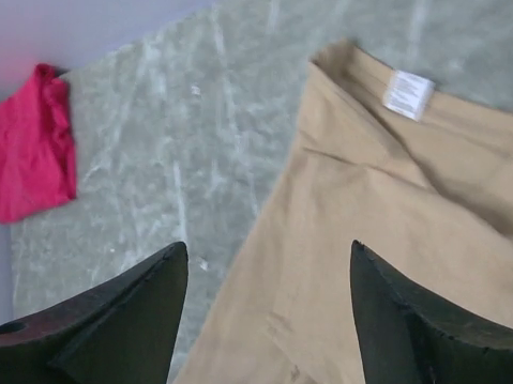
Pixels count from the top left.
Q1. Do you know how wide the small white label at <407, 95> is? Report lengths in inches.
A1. Approximately 1.3 in.

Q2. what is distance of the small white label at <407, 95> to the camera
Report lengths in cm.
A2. The depth is 33.3 cm.

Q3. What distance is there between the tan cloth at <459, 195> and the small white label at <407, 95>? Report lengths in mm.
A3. They're about 88 mm apart.

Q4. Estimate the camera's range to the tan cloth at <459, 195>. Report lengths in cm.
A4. I'd say 31.0 cm.

